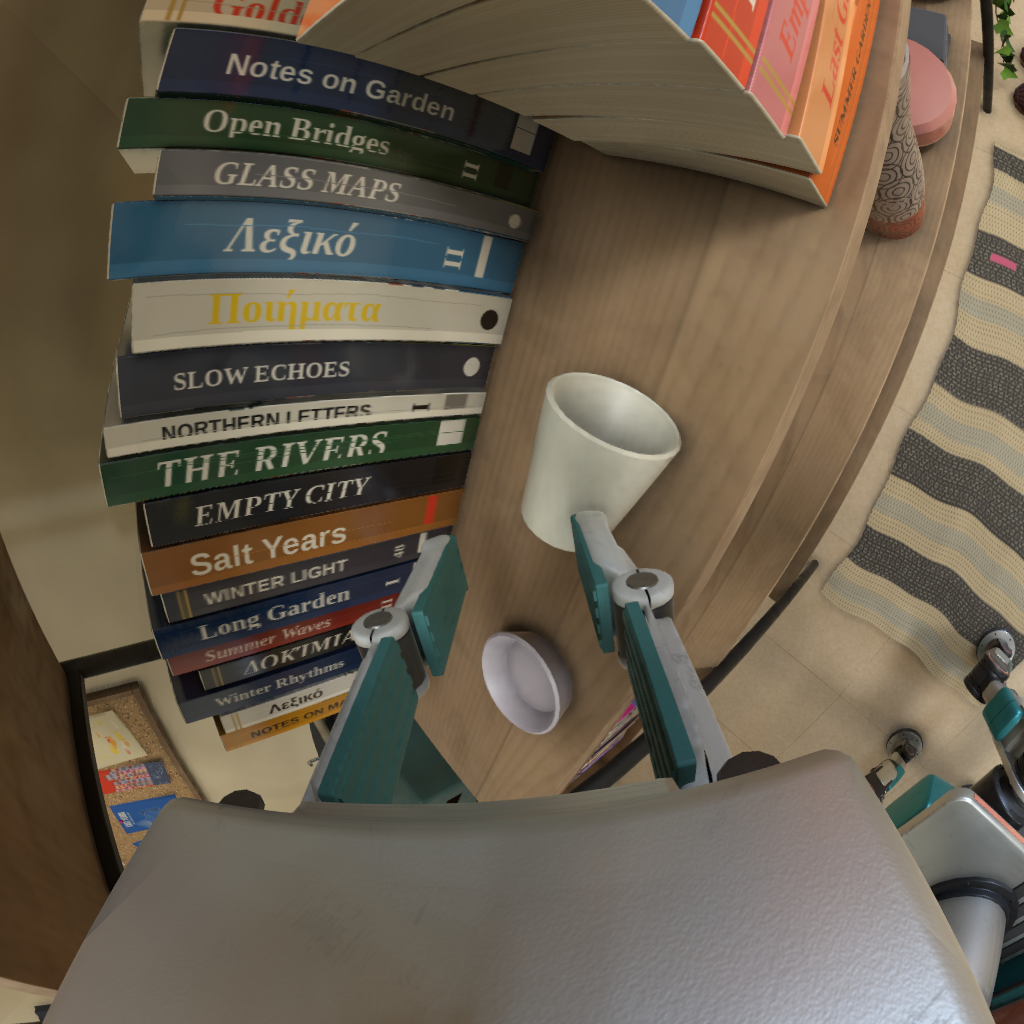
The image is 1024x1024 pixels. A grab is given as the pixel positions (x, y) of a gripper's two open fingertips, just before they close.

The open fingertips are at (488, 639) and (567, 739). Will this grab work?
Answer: Yes

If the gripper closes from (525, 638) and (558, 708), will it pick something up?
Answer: No

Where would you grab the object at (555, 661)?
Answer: [[504, 615], [570, 733]]

